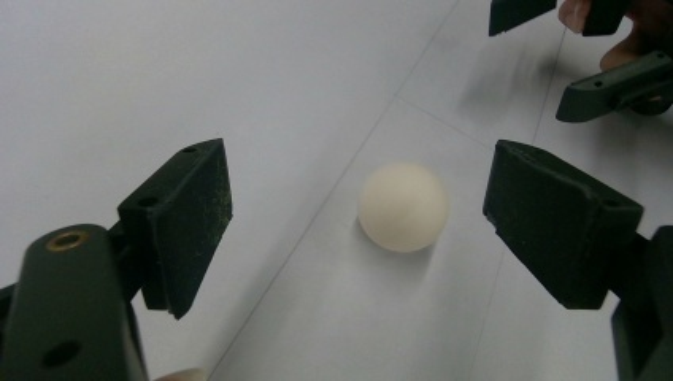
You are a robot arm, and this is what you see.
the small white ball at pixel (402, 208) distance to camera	13.7 centimeters.
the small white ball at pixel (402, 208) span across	3.8 centimeters.
